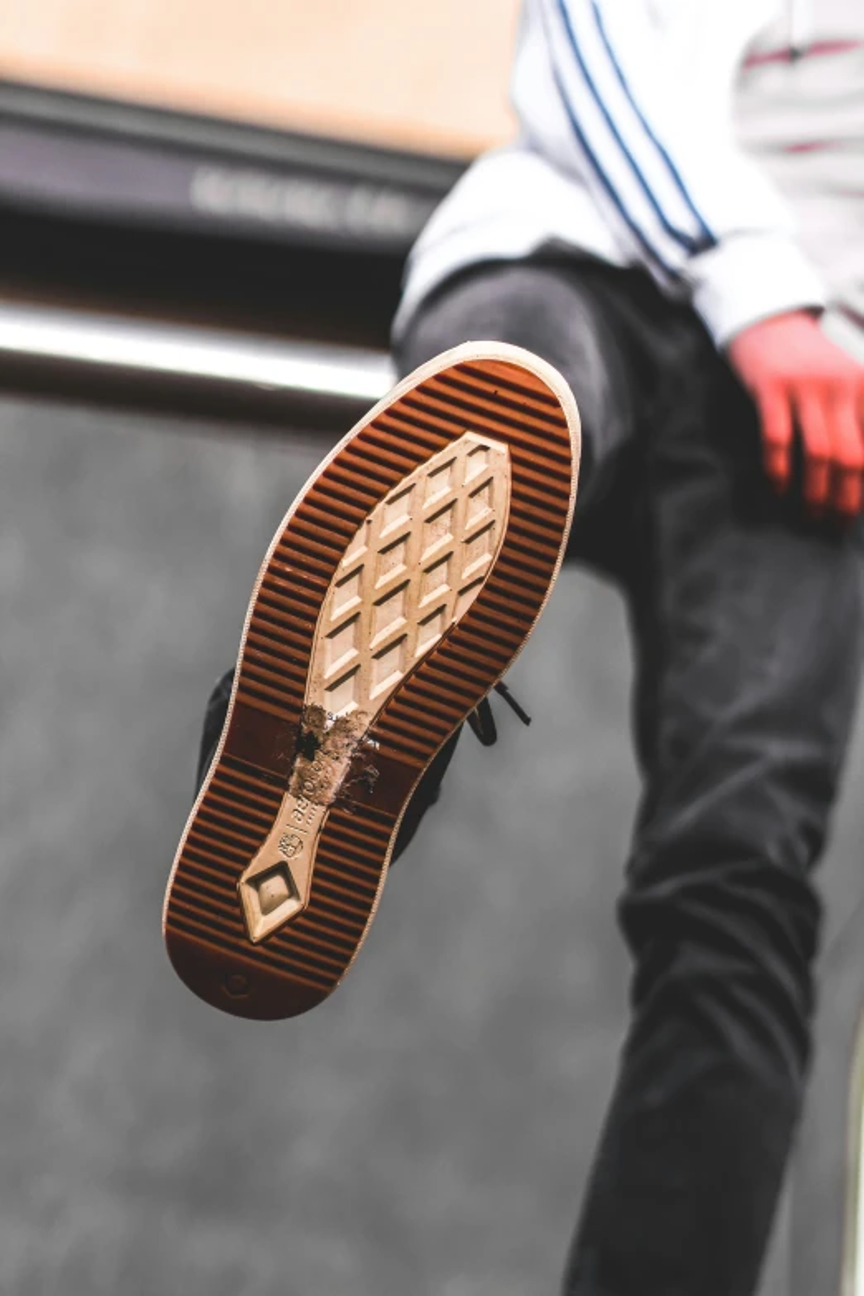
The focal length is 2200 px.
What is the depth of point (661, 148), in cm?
104.6
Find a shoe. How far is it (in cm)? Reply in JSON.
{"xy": [368, 666], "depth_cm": 86.8}
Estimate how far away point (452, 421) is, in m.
0.85
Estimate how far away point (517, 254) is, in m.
1.04
